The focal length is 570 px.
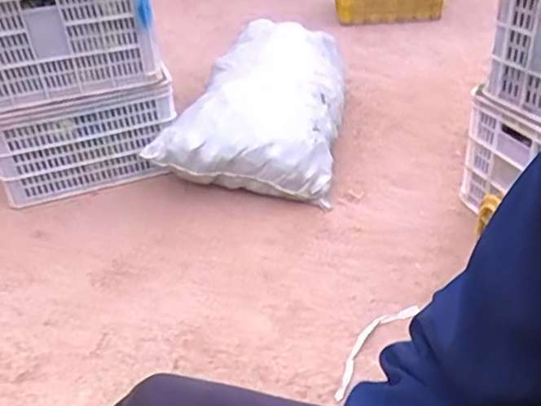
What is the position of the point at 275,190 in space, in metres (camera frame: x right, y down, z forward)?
(0.014, -0.033, 1.483)

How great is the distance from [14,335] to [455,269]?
940 mm

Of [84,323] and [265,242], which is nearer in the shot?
[84,323]

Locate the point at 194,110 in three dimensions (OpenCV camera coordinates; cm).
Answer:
(-20.4, -24.7, 153.1)

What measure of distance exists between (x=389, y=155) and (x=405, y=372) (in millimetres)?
1372

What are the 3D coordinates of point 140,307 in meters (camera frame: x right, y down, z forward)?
(-0.275, 0.222, 1.212)

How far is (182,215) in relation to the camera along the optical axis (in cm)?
148.9

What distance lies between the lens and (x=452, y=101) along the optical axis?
1976mm

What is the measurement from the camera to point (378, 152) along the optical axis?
173.5 cm

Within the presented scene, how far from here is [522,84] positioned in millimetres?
1175

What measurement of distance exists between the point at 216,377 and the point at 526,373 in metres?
0.80

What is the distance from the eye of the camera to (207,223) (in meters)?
1.46

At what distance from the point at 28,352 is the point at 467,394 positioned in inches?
38.69

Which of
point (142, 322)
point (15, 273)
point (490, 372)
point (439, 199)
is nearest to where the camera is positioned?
point (490, 372)

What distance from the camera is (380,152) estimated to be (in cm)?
172.0

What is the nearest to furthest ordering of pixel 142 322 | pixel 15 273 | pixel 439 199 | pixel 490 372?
pixel 490 372 → pixel 142 322 → pixel 15 273 → pixel 439 199

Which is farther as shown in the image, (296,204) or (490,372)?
(296,204)

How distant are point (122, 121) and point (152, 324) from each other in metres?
0.63

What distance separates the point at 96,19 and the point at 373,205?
81.7 centimetres

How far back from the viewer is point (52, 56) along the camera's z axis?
55.49 inches

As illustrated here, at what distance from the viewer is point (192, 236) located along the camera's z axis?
1417mm

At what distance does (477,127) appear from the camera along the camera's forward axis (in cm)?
133.5
